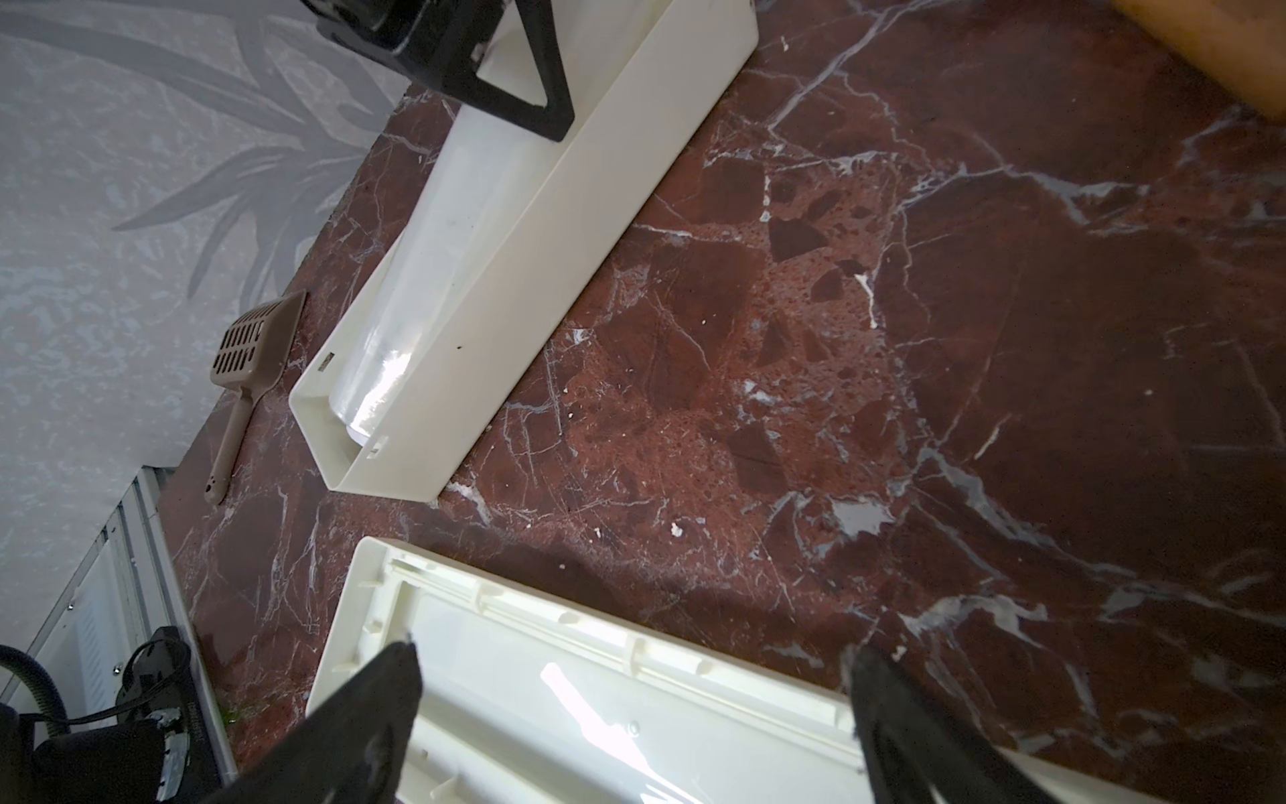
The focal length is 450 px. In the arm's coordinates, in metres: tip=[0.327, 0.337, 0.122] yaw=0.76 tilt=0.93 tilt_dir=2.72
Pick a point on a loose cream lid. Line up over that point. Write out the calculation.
Loose cream lid: at (591, 695)
Spot straight below the gripper: (751, 629)
Offset right in the picture ≈ -0.074 m
Offset up in the picture ≈ -0.027 m
Picture right, in the arm's axes = (cos(yaw), sin(yaw)) = (cos(0.76), sin(0.76)) = (0.725, 0.689)
Picture up, in the arm's axes = (-sin(yaw), cos(yaw)) = (-0.689, 0.725)
Move = offset right × picture right + offset up × picture up = -0.074 × (0.725, 0.689) + (-0.027) × (-0.689, 0.725) = (-0.035, -0.071) m
Target = tip + move = (0.327, 0.337) + (-0.035, -0.071) = (0.292, 0.266) m
Distance to move = √((-0.035)² + (-0.071)²) = 0.079 m
Lined up before the move (within 0.02 m)? 0.079 ≥ 0.02, so no
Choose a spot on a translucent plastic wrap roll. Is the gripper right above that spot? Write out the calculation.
Translucent plastic wrap roll: at (416, 279)
Spot straight below the gripper: (751, 629)
Offset right in the picture ≈ -0.145 m
Offset up in the picture ≈ 0.156 m
Picture right, in the arm's axes = (cos(yaw), sin(yaw)) = (cos(0.76), sin(0.76)) = (0.725, 0.689)
Picture up, in the arm's axes = (-sin(yaw), cos(yaw)) = (-0.689, 0.725)
Move = offset right × picture right + offset up × picture up = -0.145 × (0.725, 0.689) + 0.156 × (-0.689, 0.725) = (-0.213, 0.013) m
Target = tip + move = (0.327, 0.337) + (-0.213, 0.013) = (0.114, 0.350) m
Distance to move = √((-0.213)² + 0.013²) = 0.213 m
Lined up (within 0.02 m)? 0.213 ≥ 0.02, so no
